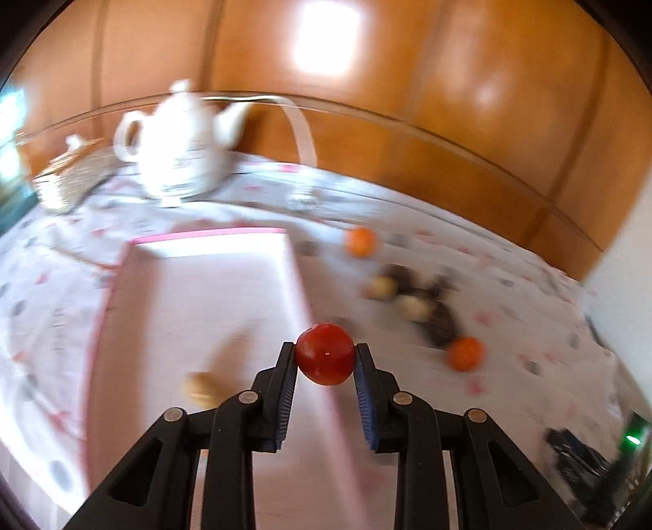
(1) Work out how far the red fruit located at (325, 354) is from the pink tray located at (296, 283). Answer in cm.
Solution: 14.4
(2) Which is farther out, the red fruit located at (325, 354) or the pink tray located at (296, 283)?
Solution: pink tray
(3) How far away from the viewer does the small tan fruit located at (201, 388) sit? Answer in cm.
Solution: 14.9
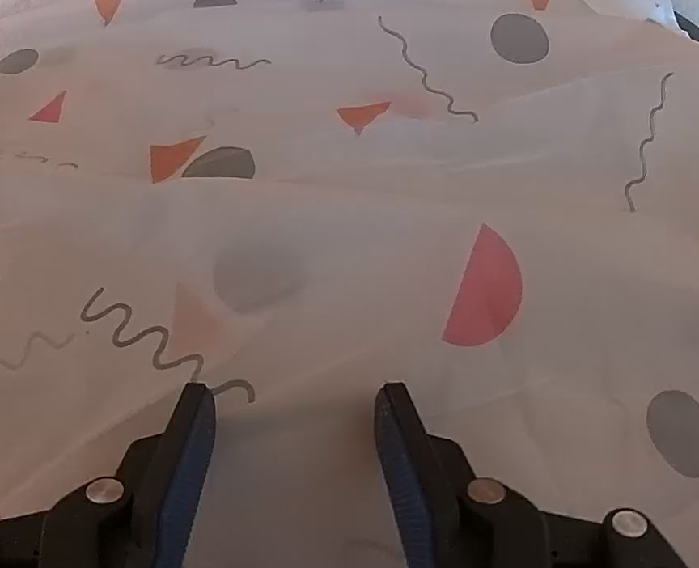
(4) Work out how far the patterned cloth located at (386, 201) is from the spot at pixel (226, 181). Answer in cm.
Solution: 6.1
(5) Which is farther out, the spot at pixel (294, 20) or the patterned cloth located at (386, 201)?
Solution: spot at pixel (294, 20)
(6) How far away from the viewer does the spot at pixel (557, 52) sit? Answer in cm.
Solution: 21.3
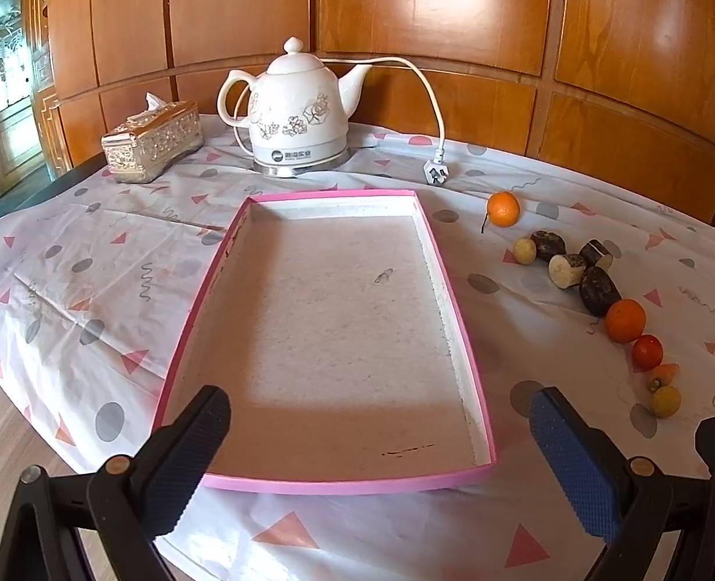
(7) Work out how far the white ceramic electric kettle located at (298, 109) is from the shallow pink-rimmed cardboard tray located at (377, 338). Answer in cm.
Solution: 33.5
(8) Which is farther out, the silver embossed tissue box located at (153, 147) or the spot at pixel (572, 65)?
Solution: silver embossed tissue box located at (153, 147)
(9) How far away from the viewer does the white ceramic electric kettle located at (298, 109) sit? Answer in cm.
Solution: 42.7
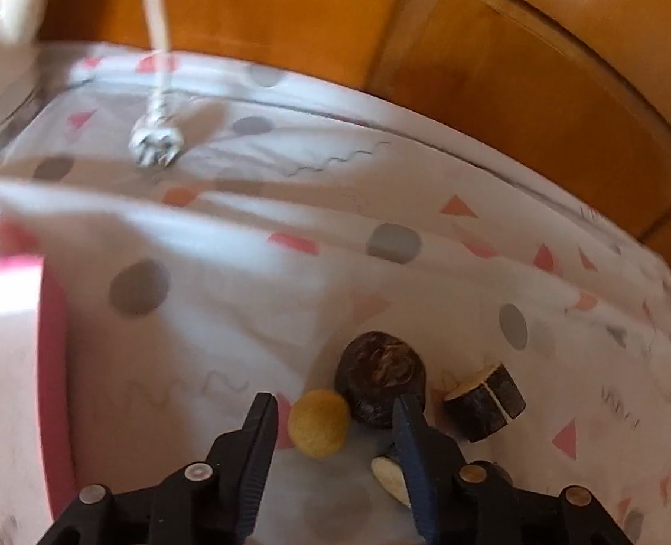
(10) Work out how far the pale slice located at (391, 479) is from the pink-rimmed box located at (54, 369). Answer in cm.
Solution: 14.2
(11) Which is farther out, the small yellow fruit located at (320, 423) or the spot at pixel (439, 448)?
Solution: small yellow fruit located at (320, 423)
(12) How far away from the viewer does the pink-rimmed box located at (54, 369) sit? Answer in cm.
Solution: 10.3
